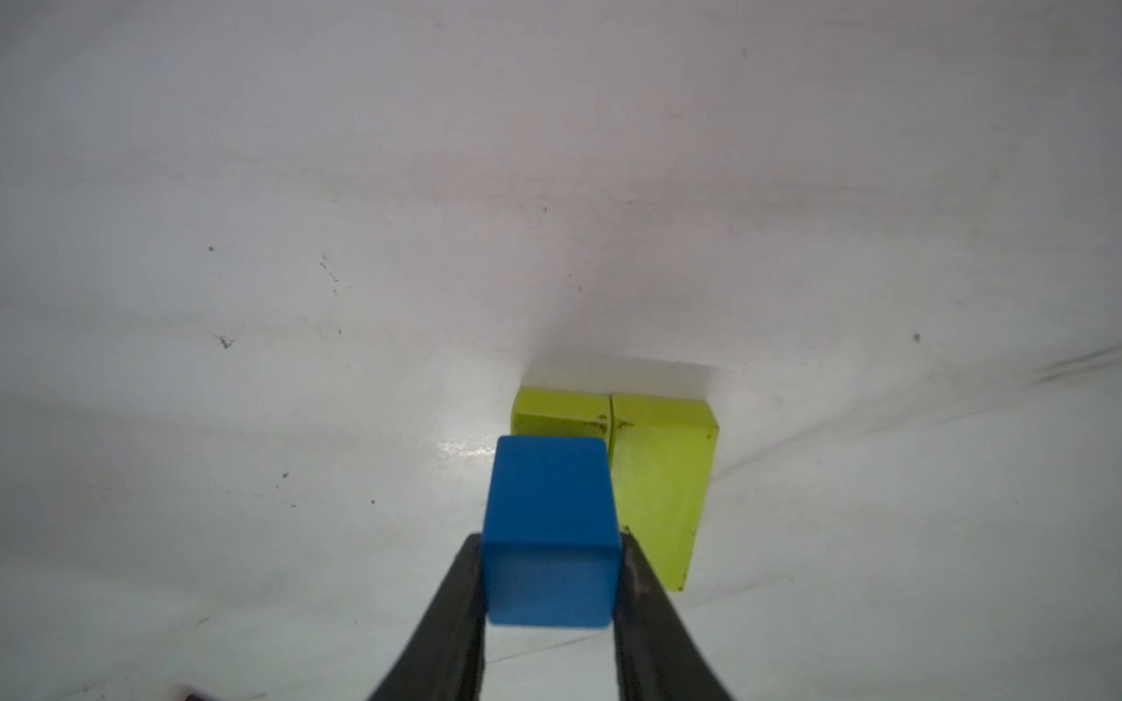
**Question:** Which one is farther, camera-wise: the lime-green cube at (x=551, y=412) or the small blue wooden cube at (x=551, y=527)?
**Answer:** the lime-green cube

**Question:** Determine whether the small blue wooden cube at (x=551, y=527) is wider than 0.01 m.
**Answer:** yep

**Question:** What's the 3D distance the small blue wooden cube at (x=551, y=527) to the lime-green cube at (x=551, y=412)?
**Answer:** approximately 3.6 cm

